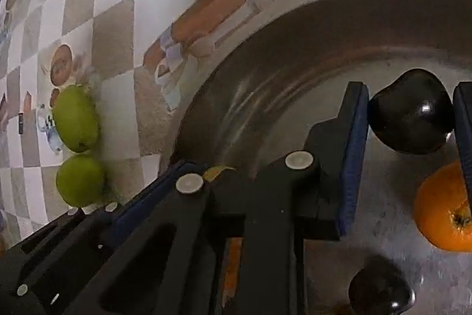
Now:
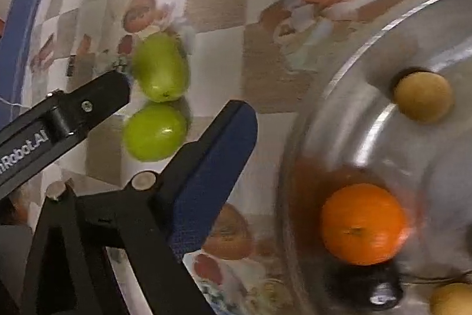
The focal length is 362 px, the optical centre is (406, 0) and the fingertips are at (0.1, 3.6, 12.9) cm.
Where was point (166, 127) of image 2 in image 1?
[83, 174]
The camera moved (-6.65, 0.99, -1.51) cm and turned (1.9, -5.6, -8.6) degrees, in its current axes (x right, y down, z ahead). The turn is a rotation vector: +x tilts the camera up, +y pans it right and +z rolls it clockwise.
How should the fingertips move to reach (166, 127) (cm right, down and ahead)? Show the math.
Same point in image 1: (83, 174)
Lens distortion: too large to triangulate
Depth ≈ 18.0 cm
Right of the camera ≈ -15.1 cm
Down from the camera ≈ 7.9 cm
Offset = (right, down, depth) − fingertips = (-15.1, 7.9, 18.0) − (0.1, 3.6, 12.9) = (-15.2, 4.3, 5.1) cm
Would the fingertips close on that exact spot? no
